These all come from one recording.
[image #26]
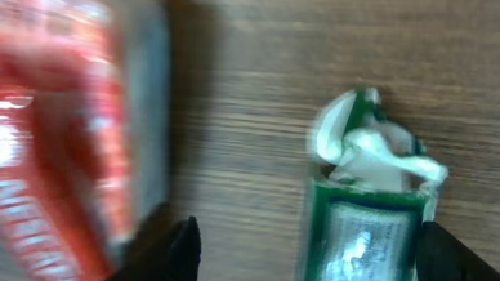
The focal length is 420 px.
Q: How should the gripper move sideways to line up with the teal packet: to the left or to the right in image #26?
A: right
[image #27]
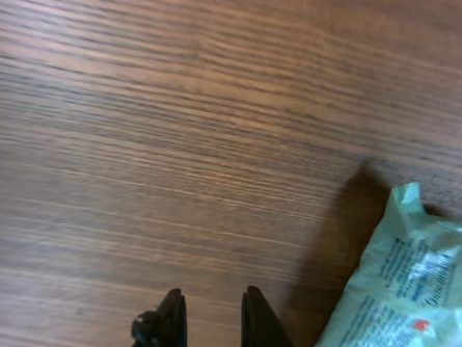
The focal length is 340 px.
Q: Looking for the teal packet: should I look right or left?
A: right
